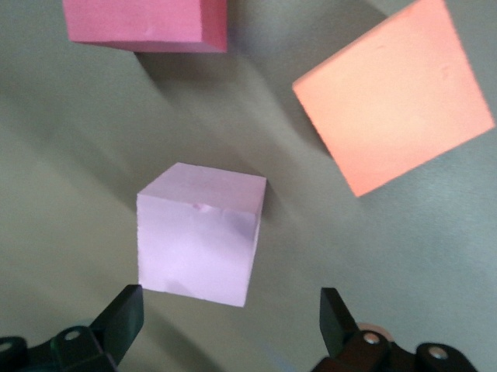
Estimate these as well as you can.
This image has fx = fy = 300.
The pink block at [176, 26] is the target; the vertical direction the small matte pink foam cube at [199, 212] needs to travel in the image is up.
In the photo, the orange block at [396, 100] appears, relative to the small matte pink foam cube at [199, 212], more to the right.
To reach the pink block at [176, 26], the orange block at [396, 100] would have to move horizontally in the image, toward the left.
